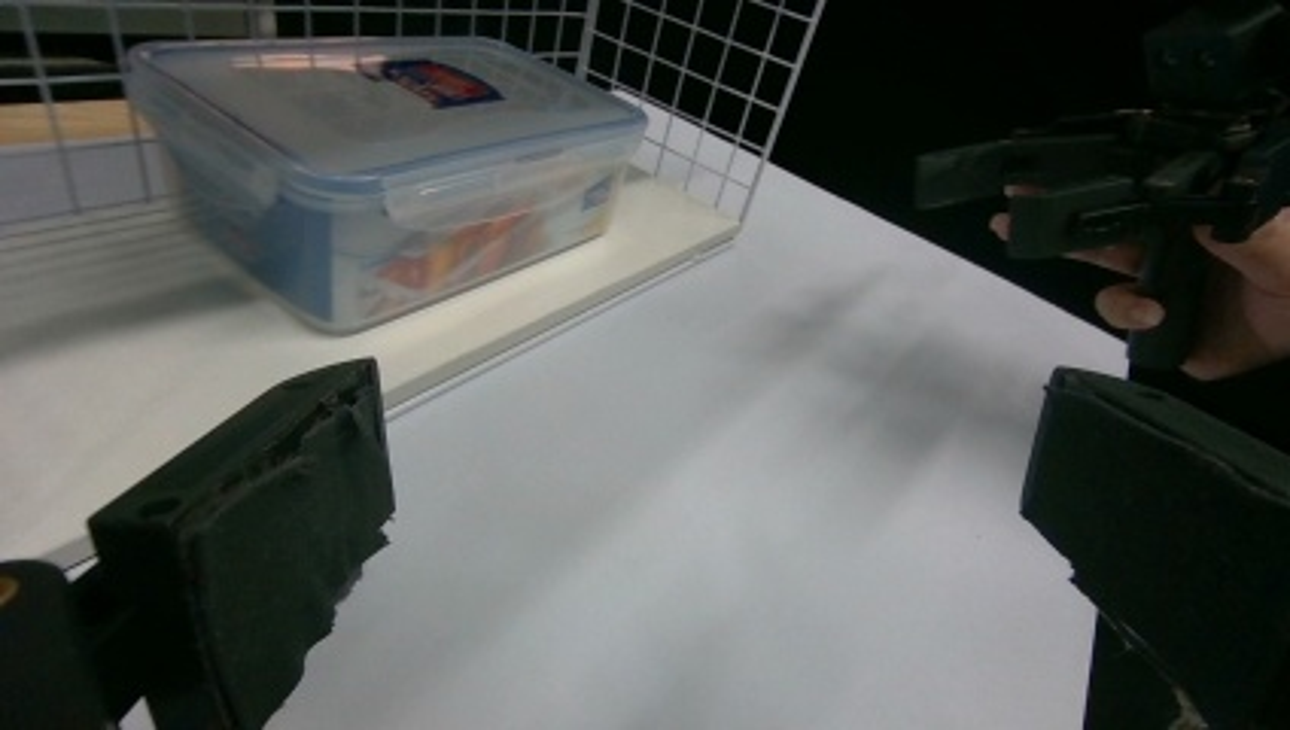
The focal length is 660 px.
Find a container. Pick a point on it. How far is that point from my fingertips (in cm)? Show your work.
Where the fingertips would meet: pixel (701, 409), depth ≈ 11.4 cm
Container: pixel (381, 168), depth ≈ 22.1 cm
Forward = object depth - fingertip depth = 22.1 - 11.4 = 10.7 cm
Right of the fingertips ≈ -9.8 cm
Down from the fingertips ≈ -7.3 cm
Total distance = √(forward² + right² + down²) = √(10.7² + (-9.8)² + (-7.3)²) = 16.2 cm
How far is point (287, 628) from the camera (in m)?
0.067
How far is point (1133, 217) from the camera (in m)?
0.232
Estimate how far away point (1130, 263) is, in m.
0.299
